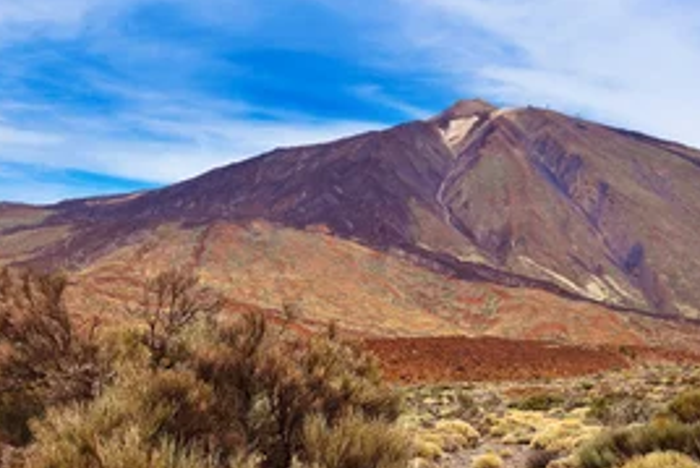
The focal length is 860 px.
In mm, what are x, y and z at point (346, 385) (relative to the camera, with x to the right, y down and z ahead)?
(-58, 1677, 9408)

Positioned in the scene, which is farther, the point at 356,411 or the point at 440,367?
the point at 440,367

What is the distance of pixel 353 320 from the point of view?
75.3m

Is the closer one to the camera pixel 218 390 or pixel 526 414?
pixel 218 390

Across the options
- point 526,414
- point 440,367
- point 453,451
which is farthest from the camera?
point 440,367

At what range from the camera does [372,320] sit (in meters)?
76.7

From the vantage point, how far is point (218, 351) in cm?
846

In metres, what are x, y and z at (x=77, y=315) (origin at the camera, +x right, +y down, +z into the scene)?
(-3.24, 0.97, 9.89)

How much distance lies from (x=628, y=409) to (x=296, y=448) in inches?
645

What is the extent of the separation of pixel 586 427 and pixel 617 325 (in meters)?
60.7

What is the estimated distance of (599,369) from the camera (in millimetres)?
48974

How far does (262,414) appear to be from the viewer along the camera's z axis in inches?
331

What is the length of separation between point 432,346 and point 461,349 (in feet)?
5.59

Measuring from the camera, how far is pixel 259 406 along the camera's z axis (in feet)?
27.5

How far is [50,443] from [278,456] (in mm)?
2456

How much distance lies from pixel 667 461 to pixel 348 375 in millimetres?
7907

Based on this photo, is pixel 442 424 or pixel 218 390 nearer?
pixel 218 390

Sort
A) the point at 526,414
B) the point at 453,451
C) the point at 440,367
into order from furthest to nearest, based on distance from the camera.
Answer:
the point at 440,367 → the point at 526,414 → the point at 453,451

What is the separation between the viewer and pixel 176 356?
29.2 ft

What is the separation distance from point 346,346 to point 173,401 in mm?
3424

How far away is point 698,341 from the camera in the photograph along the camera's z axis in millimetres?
79376

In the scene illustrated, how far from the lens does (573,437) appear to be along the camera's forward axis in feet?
66.9

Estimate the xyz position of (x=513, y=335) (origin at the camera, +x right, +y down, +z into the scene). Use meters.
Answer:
(13.99, 9.03, 76.34)
